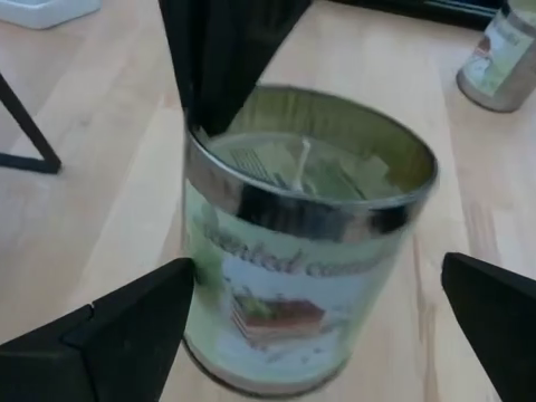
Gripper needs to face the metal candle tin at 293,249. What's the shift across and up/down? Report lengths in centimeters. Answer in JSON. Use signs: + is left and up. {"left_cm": 0.7, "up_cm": 1.5}
